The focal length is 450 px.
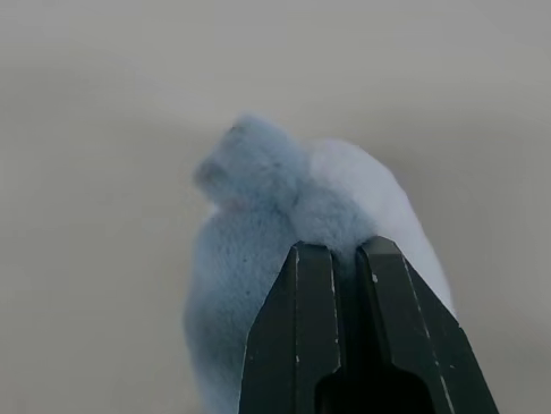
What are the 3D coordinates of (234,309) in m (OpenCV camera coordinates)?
(-0.009, 0.021, 0.094)

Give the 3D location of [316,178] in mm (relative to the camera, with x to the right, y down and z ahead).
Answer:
(9, -6, 95)

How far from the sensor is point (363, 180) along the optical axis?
0.097 m

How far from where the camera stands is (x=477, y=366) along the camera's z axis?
0.061 metres

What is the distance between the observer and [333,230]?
88mm

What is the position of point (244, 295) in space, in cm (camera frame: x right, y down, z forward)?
(-0.6, 1.8, 9.3)

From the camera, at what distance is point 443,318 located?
0.067 m

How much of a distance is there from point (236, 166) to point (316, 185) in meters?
0.018

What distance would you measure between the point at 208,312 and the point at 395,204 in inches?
1.89

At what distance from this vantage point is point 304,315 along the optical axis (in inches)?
2.61

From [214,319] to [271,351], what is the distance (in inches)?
1.39

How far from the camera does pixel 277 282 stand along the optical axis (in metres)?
0.075

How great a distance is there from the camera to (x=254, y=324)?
0.221ft

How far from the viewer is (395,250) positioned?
0.084 meters

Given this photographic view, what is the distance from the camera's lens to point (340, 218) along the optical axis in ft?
0.292

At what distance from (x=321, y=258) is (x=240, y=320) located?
2.4 centimetres
